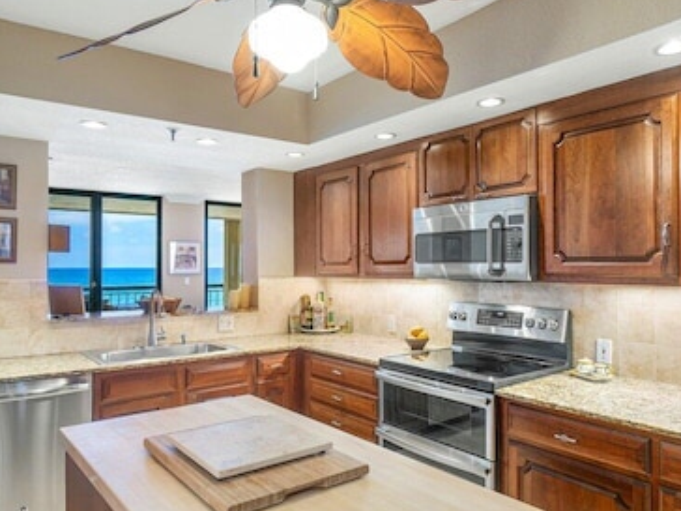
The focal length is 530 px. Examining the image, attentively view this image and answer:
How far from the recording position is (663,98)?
6.73 feet

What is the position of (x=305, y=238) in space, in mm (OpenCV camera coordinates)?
(-266, -128, 4157)

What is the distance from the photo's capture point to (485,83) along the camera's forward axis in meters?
2.26

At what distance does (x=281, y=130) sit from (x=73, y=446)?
7.41ft

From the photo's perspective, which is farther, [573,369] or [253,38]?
[573,369]

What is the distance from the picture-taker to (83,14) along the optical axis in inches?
93.3

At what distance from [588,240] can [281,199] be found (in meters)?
2.56

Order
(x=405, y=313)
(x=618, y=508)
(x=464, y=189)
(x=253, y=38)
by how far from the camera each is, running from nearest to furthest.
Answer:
(x=253, y=38) → (x=618, y=508) → (x=464, y=189) → (x=405, y=313)

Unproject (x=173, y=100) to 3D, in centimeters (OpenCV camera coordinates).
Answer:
(-90, -83, 290)

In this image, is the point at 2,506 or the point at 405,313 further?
the point at 405,313

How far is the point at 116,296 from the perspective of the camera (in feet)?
23.8

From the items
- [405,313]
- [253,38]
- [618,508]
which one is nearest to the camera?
[253,38]

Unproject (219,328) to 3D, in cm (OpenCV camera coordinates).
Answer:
(-88, 54, 388)

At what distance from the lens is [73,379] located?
9.22ft

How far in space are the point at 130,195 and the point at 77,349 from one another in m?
4.34

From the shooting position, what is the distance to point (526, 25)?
6.92 ft

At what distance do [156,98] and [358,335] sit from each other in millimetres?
2138

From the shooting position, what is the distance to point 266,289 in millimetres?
4148

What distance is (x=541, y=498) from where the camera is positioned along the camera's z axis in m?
2.09

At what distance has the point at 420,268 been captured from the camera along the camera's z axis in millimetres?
3032

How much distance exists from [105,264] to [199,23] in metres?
5.35

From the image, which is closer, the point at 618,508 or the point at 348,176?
the point at 618,508

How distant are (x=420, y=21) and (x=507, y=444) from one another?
1695 mm
